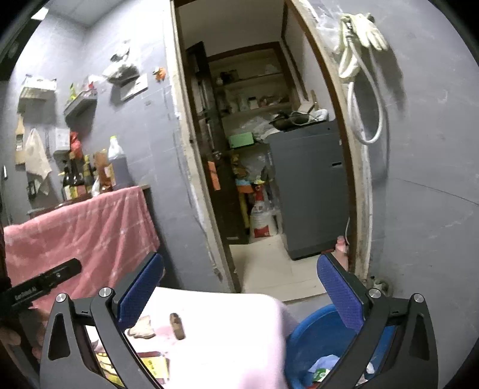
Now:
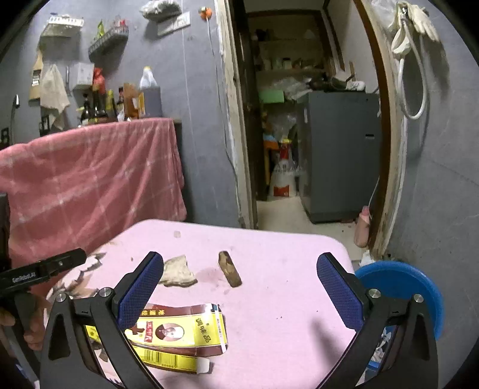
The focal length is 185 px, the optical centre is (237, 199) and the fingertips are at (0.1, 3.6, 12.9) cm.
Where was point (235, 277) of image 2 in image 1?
[179, 333]
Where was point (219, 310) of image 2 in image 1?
[163, 356]
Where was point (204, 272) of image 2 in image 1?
[161, 328]
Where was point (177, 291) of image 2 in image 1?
[140, 342]
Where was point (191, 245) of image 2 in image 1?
[154, 307]
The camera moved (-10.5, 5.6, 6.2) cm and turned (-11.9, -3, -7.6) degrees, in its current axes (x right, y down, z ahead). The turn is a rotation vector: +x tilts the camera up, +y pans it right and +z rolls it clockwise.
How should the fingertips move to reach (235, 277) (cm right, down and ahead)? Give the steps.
Same point in image 1: (179, 333)
Lens distortion: too large to triangulate
Estimated depth ~ 21.6 cm
Right of the camera ~ -0.3 cm
Down from the camera ~ 9.7 cm
From the fingertips = (right, down, depth) - fingertips = (-0.3, 9.7, 21.6) - (0.1, 3.6, 12.9) = (-0.4, 6.1, 8.7) cm
Between the fingers? no
